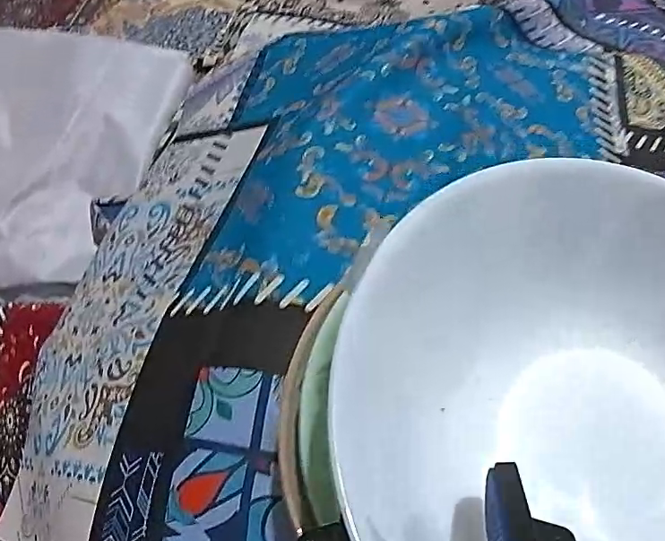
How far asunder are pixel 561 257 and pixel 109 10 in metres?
0.605

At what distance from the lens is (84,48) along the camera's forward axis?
473 mm

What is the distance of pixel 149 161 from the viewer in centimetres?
45.6

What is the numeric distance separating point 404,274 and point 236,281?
12.1cm

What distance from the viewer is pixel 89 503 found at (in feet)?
0.633

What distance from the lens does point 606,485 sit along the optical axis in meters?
0.130

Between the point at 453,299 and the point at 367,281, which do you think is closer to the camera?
the point at 367,281

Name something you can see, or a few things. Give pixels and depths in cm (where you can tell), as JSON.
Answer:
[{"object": "patchwork tablecloth", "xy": [420, 123], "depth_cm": 28.4}, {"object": "large white bowl", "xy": [573, 374], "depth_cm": 14.5}, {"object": "pale green dish", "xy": [315, 410]}]

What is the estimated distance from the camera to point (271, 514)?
0.548 feet

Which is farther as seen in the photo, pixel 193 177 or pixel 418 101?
pixel 193 177

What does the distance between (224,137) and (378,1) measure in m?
0.257

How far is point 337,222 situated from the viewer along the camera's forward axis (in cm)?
23.7

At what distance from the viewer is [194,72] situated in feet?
1.643

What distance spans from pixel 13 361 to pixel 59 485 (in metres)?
0.146

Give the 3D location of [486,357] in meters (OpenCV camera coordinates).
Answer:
(0.040, 0.023, 0.140)

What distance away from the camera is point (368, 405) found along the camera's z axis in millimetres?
105

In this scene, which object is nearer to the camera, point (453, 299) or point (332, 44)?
point (453, 299)

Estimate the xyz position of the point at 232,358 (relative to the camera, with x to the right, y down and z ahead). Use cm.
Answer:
(-3.8, 3.2, 20.3)
